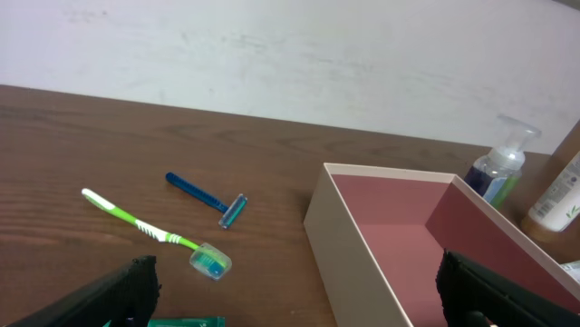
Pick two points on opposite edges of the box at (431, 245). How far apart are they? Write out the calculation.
Actual span ~ 22.2 cm
Endpoints: (311, 245), (536, 245)
Apparent span = 536 - 311 = 225 px
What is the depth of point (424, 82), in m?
0.659
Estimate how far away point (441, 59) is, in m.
0.635
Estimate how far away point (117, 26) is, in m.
0.484
